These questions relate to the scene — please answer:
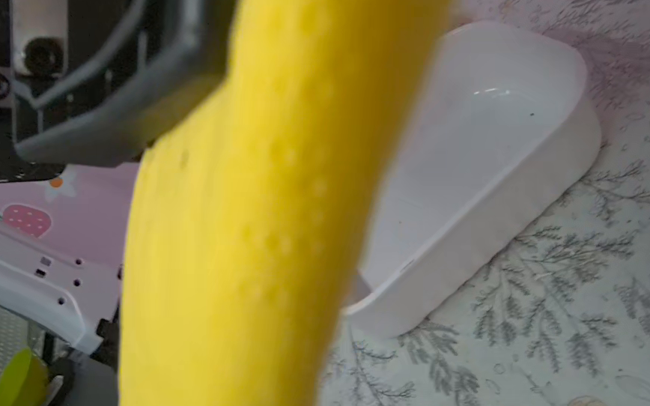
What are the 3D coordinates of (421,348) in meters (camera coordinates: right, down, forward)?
(0.064, 0.098, 0.393)

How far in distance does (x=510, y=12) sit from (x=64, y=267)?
472 millimetres

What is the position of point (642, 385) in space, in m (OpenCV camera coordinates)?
(0.160, 0.088, 0.306)

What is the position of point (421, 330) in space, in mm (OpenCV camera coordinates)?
(66, 88, 401)

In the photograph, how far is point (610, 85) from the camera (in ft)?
1.366

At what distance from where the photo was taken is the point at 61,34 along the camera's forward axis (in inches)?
3.32

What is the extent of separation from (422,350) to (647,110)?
21.4 centimetres

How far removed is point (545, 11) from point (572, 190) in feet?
0.628

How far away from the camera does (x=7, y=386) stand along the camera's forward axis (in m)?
0.692

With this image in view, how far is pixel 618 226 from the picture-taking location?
0.357 m

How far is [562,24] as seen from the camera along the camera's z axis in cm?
47.7

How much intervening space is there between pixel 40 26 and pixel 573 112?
32.5 centimetres

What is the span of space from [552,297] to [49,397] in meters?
0.664

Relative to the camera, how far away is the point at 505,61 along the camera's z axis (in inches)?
17.23

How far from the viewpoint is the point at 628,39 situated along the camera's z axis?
16.84 inches

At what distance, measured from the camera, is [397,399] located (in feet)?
1.256

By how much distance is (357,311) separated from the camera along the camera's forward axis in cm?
36.0
